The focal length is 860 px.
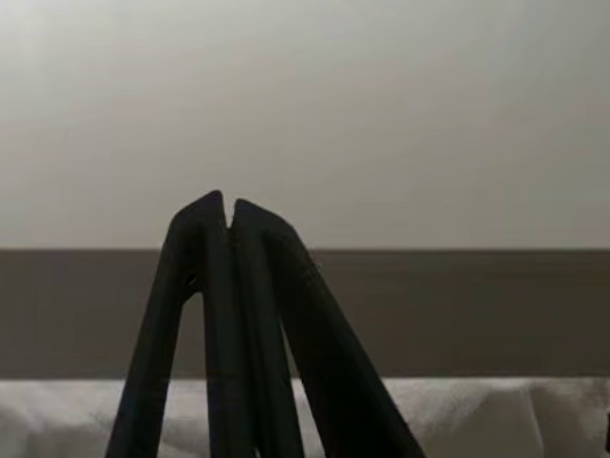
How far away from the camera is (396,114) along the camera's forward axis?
1.534ft

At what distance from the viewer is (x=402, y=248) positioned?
38.8 cm

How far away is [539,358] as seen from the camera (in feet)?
1.484

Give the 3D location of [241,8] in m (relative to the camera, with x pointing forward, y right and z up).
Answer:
(0.541, -0.042, 0.137)

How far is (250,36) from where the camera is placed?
1.694 ft

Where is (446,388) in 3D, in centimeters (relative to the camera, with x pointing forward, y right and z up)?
(69.5, 10.6, -12.5)

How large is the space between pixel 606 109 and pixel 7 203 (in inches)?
12.53

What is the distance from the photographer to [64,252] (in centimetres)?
36.1

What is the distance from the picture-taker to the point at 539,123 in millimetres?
475

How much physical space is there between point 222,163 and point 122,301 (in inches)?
3.36

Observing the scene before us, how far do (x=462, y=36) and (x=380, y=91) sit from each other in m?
0.087

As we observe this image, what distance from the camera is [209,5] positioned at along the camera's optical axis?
0.541 meters

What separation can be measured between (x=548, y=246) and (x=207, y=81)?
0.645ft

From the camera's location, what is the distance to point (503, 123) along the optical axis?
1.546 feet

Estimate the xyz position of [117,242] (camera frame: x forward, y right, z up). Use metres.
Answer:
(0.367, -0.083, -0.006)

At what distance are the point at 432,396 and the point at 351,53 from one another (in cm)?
30.6

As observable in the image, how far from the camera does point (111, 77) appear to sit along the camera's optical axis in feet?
1.531
